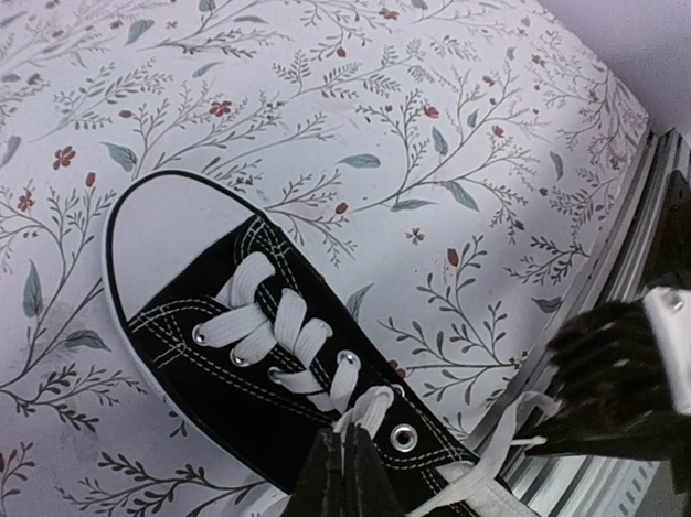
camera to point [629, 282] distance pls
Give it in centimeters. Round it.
Looks like 24 centimeters.
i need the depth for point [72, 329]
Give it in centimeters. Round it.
Looks like 15 centimeters.
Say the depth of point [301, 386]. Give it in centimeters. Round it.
Somewhere near 13 centimeters.
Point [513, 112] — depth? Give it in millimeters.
The camera is 270 millimeters from point [513, 112].
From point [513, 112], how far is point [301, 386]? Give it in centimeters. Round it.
~26 centimeters
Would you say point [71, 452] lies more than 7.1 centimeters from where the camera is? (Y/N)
Y
